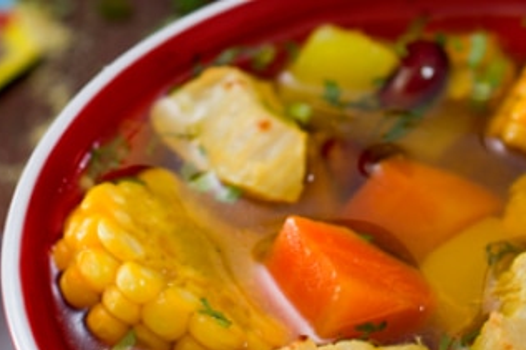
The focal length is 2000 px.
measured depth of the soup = 36.5cm
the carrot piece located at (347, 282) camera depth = 35.8cm
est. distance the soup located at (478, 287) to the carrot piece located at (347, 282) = 2.5cm
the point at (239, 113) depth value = 38.5cm
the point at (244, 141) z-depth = 38.3cm
